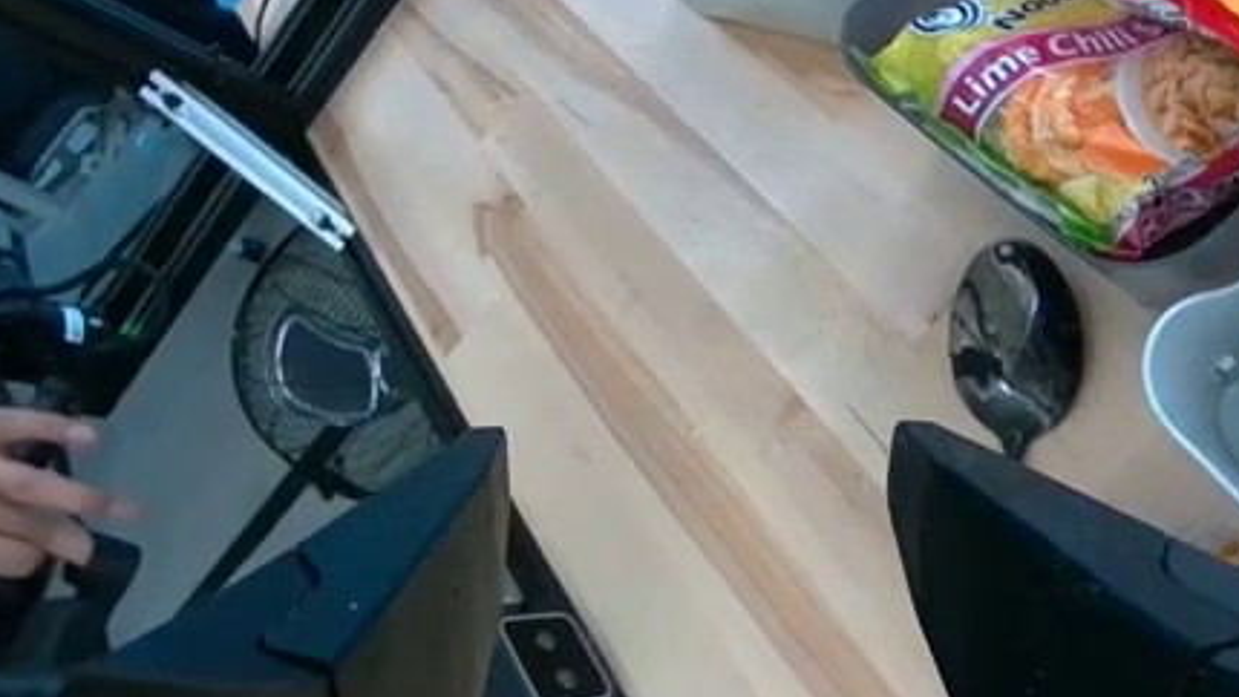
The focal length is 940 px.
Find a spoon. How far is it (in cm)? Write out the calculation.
Location: (1009, 347)
Edges: (949, 348), (1081, 348)
Apparent span = 1081 − 949 = 132 px
True span ≈ 4.2 cm
Distance = focal length × true span / apparent span = 940 × 4.2 / 132 = 29.9 cm
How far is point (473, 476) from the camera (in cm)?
9.1
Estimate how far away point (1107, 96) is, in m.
0.26
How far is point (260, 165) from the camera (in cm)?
57.5
